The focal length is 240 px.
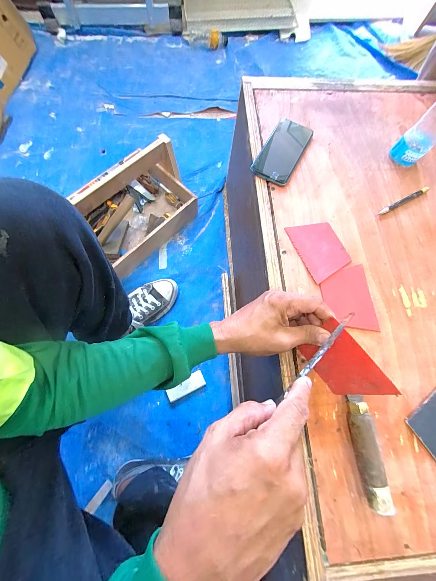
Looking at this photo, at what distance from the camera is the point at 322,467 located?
31.6cm

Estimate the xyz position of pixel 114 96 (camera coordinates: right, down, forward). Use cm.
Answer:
(-41.1, -76.7, 90.3)

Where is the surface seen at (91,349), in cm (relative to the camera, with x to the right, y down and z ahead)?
(-17.0, 7.8, 31.1)

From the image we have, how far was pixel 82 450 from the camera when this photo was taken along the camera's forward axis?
56.5cm

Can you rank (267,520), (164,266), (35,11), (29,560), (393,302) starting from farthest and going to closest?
(35,11), (164,266), (393,302), (29,560), (267,520)

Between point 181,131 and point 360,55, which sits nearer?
point 181,131

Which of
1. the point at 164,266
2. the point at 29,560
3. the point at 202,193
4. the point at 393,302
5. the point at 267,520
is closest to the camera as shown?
the point at 267,520

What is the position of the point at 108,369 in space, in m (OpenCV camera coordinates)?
(-0.140, 0.099, 0.297)

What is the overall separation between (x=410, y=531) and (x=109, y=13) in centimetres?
166.7

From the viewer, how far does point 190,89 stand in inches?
37.31

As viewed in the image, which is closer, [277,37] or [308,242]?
[308,242]

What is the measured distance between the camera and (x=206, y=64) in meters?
0.979

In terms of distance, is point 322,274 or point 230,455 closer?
point 230,455

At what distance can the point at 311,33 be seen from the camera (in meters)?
1.046

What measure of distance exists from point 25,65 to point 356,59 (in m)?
1.378

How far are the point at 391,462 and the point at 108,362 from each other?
39.5 cm

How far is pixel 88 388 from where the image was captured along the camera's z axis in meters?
0.290

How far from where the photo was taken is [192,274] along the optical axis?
727 millimetres

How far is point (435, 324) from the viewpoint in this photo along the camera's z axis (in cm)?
38.7

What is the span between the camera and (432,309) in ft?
1.295

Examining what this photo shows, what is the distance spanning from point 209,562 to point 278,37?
156.6 cm

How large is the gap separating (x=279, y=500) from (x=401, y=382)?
294 millimetres

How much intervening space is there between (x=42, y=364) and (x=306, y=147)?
0.567 m
